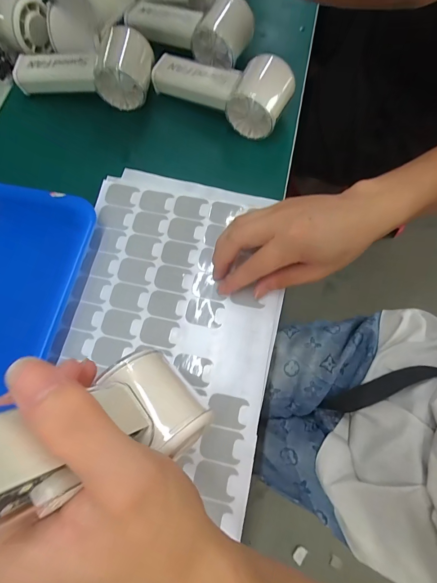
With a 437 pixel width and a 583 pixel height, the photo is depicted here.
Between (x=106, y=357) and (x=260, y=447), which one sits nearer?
(x=106, y=357)

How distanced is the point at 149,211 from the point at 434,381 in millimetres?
363

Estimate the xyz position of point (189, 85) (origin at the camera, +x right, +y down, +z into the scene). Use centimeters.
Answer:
(-3.1, -22.5, 34.3)

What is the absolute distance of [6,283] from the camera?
12.34 inches

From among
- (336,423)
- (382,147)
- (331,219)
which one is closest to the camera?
(331,219)

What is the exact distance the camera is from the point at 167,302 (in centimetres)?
29.5

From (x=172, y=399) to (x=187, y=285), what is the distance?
0.454 ft

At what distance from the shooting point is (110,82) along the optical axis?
336 millimetres

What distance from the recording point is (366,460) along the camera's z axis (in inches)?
13.78

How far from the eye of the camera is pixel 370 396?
1.221 ft

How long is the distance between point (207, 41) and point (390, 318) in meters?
0.405

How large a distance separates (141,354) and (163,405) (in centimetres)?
3.4

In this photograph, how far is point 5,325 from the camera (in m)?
0.299

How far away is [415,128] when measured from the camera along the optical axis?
1.893ft

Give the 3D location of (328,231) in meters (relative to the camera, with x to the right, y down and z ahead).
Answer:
(0.087, -0.047, 0.247)

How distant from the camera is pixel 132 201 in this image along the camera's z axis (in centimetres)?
32.7

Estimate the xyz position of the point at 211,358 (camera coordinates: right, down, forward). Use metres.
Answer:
(-0.006, 0.060, 0.280)

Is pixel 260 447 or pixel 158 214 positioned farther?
pixel 260 447

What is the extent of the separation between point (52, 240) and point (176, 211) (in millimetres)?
128

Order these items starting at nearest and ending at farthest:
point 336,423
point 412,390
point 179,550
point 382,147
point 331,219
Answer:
point 179,550, point 331,219, point 412,390, point 336,423, point 382,147

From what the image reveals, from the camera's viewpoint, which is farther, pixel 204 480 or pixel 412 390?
pixel 412 390

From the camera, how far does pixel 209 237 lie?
12.35 inches

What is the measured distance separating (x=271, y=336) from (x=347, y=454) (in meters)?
0.202
